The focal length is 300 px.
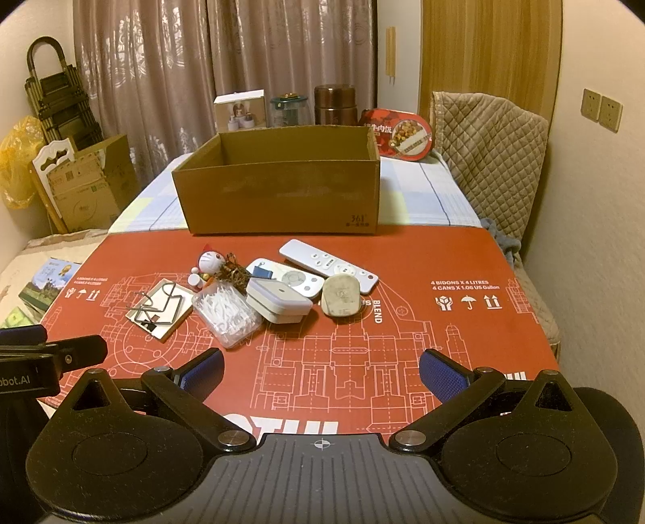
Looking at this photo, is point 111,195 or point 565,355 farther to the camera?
point 111,195

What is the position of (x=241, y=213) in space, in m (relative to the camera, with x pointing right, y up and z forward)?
(-0.134, 0.108, 0.481)

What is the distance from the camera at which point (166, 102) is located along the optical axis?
141.5 centimetres

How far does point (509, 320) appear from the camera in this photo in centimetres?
34.4

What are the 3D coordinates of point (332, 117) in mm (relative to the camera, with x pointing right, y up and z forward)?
(25, 409, 688)

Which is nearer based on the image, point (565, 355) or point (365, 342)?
point (365, 342)

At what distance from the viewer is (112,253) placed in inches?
19.54

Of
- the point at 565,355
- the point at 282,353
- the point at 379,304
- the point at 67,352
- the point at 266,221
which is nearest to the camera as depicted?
the point at 67,352

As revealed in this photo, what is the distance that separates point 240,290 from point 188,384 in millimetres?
299

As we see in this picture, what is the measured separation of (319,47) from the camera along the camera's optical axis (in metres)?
1.221

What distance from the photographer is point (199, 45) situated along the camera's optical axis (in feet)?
3.891

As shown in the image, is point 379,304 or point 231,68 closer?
point 379,304

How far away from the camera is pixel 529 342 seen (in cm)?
31.5

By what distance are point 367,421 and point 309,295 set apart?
0.173 meters

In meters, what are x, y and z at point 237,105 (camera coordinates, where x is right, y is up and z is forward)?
(-0.217, 0.441, 0.658)

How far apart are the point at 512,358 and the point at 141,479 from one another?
1.235ft

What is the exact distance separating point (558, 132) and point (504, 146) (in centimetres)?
24.9

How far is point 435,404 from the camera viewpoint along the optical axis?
273 mm

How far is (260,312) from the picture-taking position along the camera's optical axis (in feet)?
1.088

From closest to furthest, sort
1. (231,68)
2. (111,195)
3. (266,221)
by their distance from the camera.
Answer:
1. (266,221)
2. (111,195)
3. (231,68)

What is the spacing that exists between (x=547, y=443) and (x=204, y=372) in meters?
0.114

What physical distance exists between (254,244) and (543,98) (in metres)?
1.010

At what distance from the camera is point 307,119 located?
0.732m
